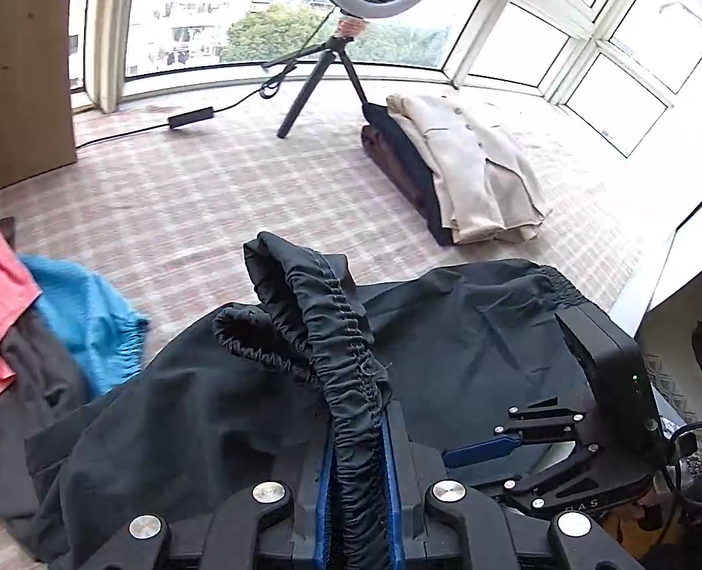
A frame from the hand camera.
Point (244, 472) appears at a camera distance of 19.2 centimeters.
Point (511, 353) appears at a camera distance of 42.2 centimeters.
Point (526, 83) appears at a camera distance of 139.6 centimeters.
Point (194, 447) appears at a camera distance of 19.5 centimeters.
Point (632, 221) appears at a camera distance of 91.6 centimeters.
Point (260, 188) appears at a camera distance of 48.3 centimeters.
